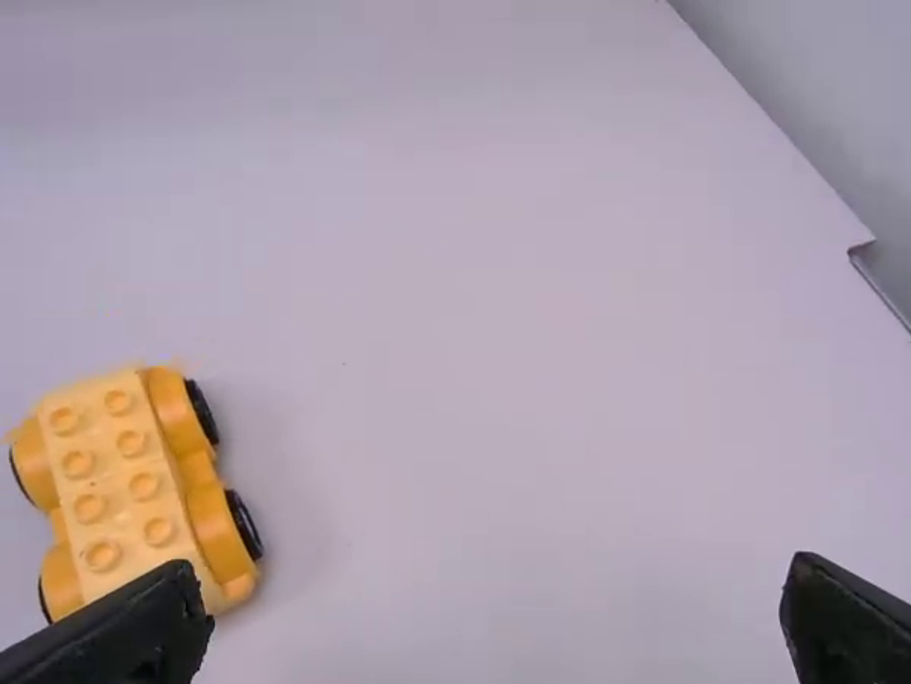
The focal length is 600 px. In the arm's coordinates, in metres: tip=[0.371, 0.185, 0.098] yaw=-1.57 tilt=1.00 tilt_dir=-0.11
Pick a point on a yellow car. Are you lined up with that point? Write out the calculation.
Yellow car: at (113, 456)
Where the gripper would land if lowered vertically: (430, 665)
Gap right in the image ~ -0.106 m
Gap up in the image ~ 0.055 m
Image right, in the arm's axes = (cos(yaw), sin(yaw)) = (cos(-1.57), sin(-1.57)) = (0.001, -1.000)
Image up, in the arm's axes = (-sin(yaw), cos(yaw)) = (1.000, 0.001)
Move = gap right * image right + gap up * image up = -0.106 * (0.001, -1.000) + 0.055 * (1.000, 0.001) = (0.055, 0.106) m
Target = tip + move = (0.371, 0.185) + (0.055, 0.106) = (0.426, 0.291) m
Distance to move = sqrt(0.055**2 + 0.106**2) = 0.119 m
Lined up (within 0.02 m)? 0.119 >= 0.02, so no
